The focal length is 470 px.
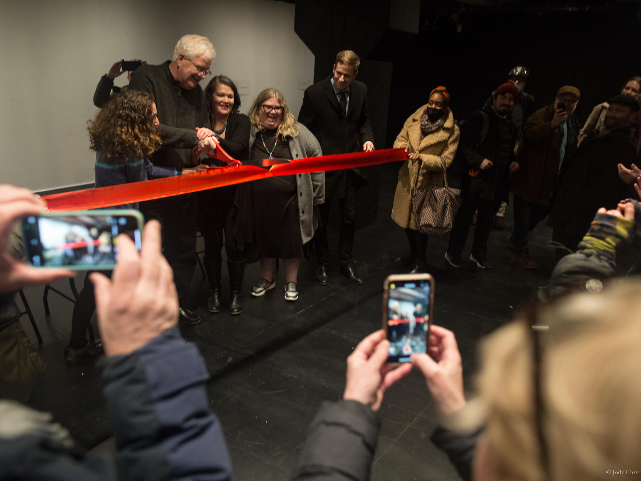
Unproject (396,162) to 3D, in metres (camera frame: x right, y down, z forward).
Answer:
(1.53, -1.58, 9.61)

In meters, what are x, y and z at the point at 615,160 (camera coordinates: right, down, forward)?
(2.34, -0.64, 3.79)

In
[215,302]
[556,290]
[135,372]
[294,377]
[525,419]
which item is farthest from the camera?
[215,302]

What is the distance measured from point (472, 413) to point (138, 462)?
60 centimetres

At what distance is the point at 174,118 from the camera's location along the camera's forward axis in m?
3.00

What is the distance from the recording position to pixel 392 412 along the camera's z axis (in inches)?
104

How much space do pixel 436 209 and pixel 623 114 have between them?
158 centimetres

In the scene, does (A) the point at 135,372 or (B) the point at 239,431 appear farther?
(B) the point at 239,431

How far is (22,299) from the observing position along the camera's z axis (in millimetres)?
2750

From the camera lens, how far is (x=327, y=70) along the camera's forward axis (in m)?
5.07

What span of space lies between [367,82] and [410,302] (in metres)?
4.24

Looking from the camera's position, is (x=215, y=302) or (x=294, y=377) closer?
(x=294, y=377)

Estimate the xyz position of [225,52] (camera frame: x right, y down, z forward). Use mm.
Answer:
(-1475, -2920, 7325)

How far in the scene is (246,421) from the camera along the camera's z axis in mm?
2500

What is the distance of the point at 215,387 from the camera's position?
2.75 meters

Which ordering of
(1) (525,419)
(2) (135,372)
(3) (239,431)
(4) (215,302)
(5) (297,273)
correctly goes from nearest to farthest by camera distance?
(1) (525,419), (2) (135,372), (3) (239,431), (4) (215,302), (5) (297,273)

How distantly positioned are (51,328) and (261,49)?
246 inches

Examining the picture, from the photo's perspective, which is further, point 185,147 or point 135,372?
point 185,147

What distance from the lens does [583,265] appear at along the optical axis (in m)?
1.46

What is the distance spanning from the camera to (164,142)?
2.91m

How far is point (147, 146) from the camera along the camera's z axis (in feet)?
8.57

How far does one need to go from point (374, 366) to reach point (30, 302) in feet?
10.9

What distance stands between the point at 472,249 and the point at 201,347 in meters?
2.85
